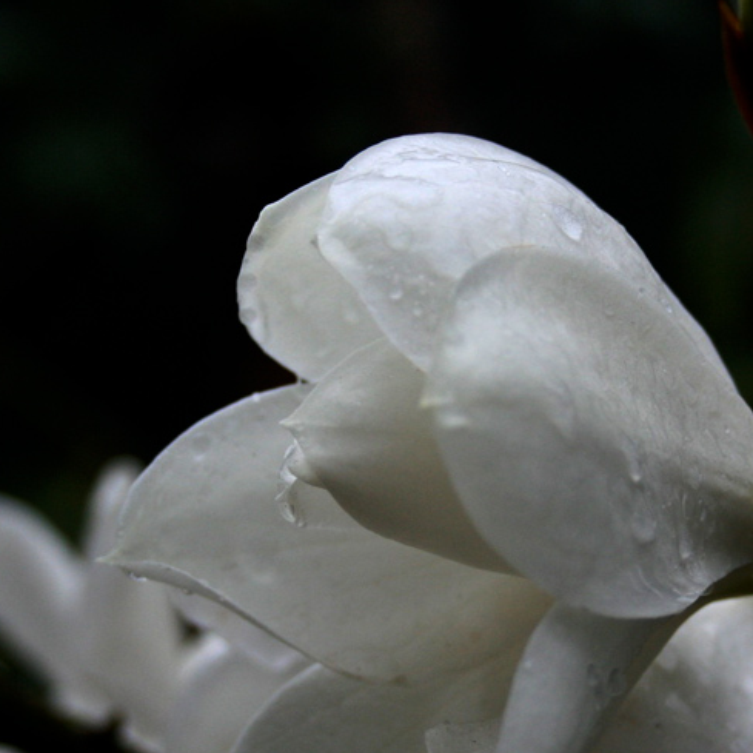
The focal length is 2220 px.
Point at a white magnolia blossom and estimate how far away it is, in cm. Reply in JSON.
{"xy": [470, 533], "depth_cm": 13.6}
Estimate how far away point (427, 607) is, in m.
0.144
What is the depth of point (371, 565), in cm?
14.6
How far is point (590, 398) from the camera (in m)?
0.130
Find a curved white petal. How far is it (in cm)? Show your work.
Location: (310, 556)
Edges: (143, 475), (515, 649)
Size in the image = √((515 − 143)² + (649 − 475)²) = 411 px
Actual size ≈ 2.7 cm
Depth = focal length × actual size ÷ size in the image = 2220 × 2.7 ÷ 411 = 14.6 cm
